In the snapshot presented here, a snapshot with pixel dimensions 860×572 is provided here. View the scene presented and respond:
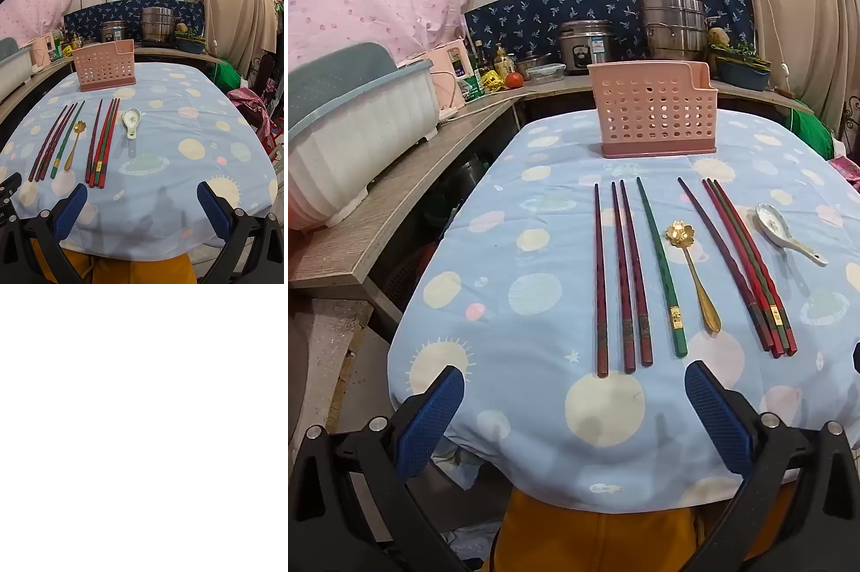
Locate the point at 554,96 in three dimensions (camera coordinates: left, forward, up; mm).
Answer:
(63, 747, 636)

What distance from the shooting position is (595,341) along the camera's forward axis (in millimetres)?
194

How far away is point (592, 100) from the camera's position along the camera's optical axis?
0.757 m

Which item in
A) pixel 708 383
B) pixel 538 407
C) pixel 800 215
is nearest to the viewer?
pixel 708 383

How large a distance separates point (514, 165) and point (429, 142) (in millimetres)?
230

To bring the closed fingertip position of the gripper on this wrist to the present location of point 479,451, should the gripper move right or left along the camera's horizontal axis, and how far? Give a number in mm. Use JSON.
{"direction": "left", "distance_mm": 66}

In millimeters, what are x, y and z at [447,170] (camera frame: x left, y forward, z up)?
(342, 626, 311)

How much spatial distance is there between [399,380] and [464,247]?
165 mm

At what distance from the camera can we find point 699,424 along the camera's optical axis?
5.57 inches

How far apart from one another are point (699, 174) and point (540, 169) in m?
0.231

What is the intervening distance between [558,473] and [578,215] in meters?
0.246

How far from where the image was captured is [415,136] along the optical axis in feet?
1.321

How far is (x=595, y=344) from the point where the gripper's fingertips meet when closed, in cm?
6.4

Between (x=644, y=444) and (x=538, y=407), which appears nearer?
(x=644, y=444)

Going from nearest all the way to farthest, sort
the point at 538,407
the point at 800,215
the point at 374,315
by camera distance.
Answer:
the point at 538,407
the point at 800,215
the point at 374,315

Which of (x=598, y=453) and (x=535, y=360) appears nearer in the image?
(x=598, y=453)

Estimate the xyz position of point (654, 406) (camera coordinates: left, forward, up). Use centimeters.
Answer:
(-5.2, 15.6, -7.7)

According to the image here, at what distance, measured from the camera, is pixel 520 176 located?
1.233ft

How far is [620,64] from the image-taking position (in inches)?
10.08

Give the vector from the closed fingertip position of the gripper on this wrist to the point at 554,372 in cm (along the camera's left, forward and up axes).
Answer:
(1.2, 5.2, -2.7)

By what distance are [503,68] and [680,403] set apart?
4.392ft

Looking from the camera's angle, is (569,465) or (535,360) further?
(535,360)

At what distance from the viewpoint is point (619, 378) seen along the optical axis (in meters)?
0.173

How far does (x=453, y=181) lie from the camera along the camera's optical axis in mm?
628

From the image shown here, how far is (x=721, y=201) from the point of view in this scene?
26.6cm

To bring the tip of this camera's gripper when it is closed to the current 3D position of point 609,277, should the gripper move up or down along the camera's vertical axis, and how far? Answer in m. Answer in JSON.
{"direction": "up", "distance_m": 0.042}

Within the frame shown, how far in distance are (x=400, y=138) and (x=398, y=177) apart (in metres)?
0.100
